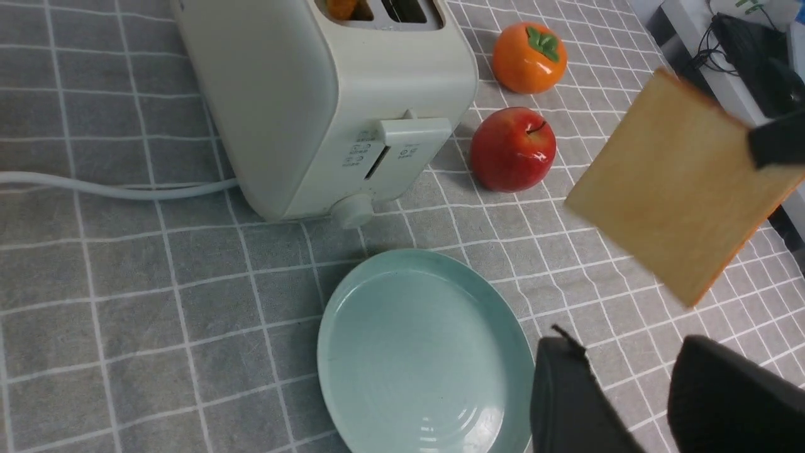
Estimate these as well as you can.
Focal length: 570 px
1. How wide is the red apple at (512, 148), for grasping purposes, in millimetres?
82
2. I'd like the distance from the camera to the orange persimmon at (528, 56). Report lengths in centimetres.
61.4
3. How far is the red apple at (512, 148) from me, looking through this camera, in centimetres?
51.5
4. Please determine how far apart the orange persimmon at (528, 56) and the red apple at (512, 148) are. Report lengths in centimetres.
15.5
